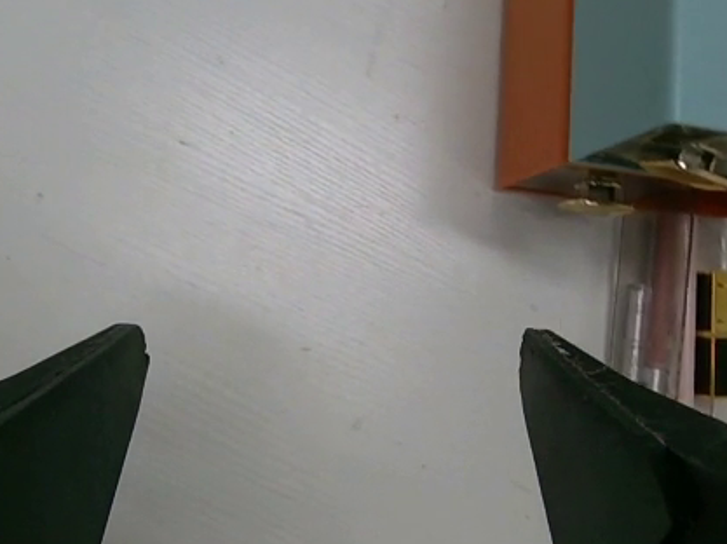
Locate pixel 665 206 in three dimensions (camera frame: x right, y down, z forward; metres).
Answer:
(0.177, -0.038, 0.403)

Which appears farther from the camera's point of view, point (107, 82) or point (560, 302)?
point (560, 302)

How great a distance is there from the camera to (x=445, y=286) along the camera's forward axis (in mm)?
381

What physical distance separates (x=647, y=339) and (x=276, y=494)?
0.227 m

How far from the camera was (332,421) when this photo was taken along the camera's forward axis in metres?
0.360

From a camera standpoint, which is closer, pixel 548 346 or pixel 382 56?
pixel 548 346

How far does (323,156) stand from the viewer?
1.205 ft

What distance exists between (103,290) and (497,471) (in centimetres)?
23.2

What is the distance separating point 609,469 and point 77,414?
0.278 feet

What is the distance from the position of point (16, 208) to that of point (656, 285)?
0.353 meters

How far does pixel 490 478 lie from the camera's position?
1.251ft

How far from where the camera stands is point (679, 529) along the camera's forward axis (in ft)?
0.252

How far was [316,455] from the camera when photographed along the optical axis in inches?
14.05

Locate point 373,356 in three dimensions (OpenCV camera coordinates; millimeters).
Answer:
(6, 45, 368)

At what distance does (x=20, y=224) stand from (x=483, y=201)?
0.798 ft

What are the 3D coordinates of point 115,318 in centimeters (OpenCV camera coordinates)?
(-12.2, 2.3, 33.5)

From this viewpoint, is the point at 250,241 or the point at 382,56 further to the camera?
the point at 382,56

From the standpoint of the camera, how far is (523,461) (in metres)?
0.387

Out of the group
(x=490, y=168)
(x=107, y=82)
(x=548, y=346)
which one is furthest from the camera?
(x=490, y=168)

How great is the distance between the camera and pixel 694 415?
9.3cm

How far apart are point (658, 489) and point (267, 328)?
28.6cm

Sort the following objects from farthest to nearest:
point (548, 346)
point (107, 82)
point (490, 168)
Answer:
1. point (490, 168)
2. point (107, 82)
3. point (548, 346)

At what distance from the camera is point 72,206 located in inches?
13.12
